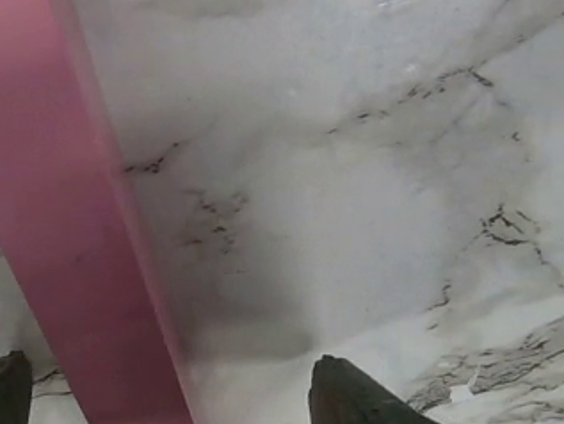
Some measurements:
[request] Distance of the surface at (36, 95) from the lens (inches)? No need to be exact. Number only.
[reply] 4
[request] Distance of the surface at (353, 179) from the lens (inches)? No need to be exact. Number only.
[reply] 5
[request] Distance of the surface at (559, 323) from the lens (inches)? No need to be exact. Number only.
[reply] 7
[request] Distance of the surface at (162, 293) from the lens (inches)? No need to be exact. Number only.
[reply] 5
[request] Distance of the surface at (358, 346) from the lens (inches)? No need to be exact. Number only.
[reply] 6
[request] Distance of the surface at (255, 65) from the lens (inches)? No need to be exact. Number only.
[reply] 5
